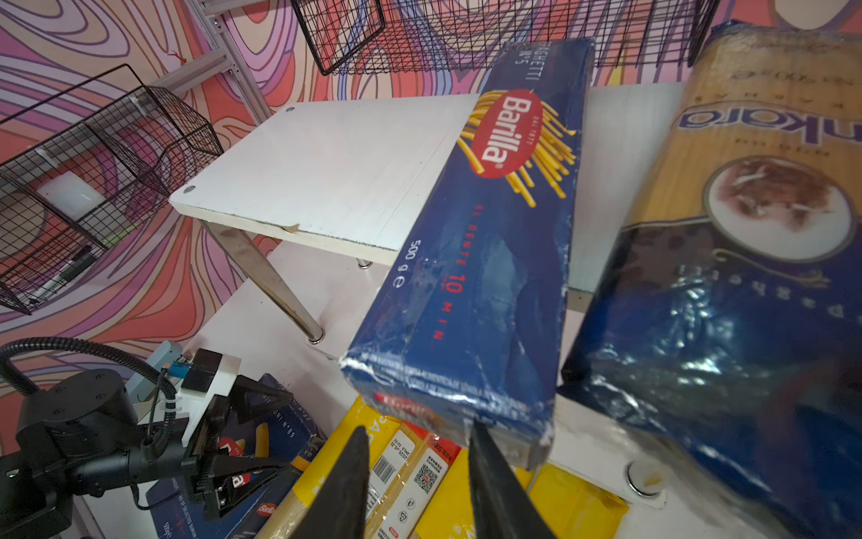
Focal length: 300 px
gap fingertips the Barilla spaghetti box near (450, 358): 3 centimeters
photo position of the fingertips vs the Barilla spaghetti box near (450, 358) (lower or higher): lower
